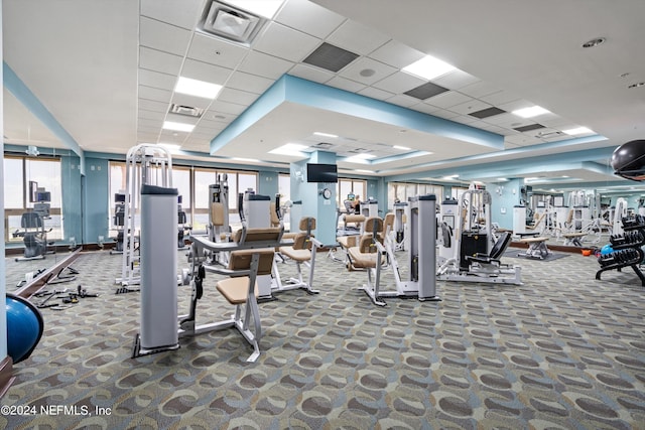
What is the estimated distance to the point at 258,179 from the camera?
1265 centimetres

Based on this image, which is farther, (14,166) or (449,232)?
(449,232)

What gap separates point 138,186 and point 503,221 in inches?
564

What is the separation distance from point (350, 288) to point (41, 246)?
18.0ft

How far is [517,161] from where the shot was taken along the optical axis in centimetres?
1059

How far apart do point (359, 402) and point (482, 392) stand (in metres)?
0.87

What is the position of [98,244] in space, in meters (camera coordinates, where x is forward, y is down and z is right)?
(9.55, 0.91, -6.96)

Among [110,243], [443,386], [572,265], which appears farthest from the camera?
[110,243]

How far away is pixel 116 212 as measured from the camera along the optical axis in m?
8.80

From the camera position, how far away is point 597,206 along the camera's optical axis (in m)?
12.2

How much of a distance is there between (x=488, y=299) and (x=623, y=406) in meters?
2.40

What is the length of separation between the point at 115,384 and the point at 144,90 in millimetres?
4518

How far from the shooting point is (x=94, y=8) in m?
2.86

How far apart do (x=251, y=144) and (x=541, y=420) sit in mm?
7322

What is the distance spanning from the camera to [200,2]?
3.01m

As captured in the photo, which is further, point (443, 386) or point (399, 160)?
point (399, 160)

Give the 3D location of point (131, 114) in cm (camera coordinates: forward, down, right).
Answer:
(605, -198, -375)

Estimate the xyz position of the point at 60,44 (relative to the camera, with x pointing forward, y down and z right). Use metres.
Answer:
(3.42, -1.89, -2.90)

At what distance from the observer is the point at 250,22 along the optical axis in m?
3.37

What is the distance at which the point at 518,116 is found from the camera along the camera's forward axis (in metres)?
6.33

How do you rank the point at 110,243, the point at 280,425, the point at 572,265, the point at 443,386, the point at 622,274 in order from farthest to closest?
the point at 110,243 → the point at 572,265 → the point at 622,274 → the point at 443,386 → the point at 280,425

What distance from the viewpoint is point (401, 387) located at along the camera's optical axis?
2191 mm
